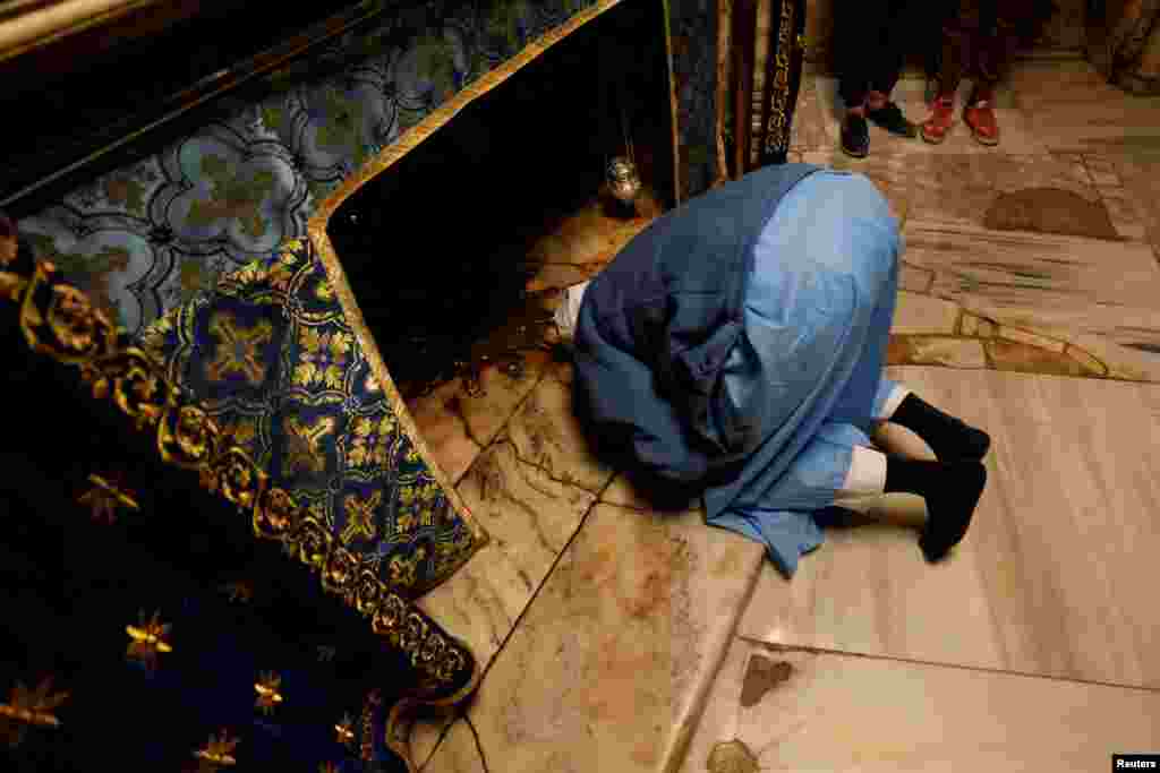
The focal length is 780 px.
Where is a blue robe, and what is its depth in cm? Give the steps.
Position in the image: (747, 345)
Endpoints: (706, 516), (803, 164)
Apparent size = sqrt((803 - 706)^2 + (516 - 164)^2) = 365 px
Real size ≈ 67.5 cm
Distance = focal length * real size / apparent size = 780 * 67.5 / 365 = 144.2 cm
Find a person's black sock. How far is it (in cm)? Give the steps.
Position in the image: (939, 497)
Endpoints: (921, 461), (961, 540)
Apparent size = sqrt((961 - 921)^2 + (540 - 461)^2) = 89 px
Real size ≈ 17.1 cm
Distance = focal length * real size / apparent size = 780 * 17.1 / 89 = 149.9 cm
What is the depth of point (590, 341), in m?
1.623
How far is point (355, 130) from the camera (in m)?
1.184
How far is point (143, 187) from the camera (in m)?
0.971
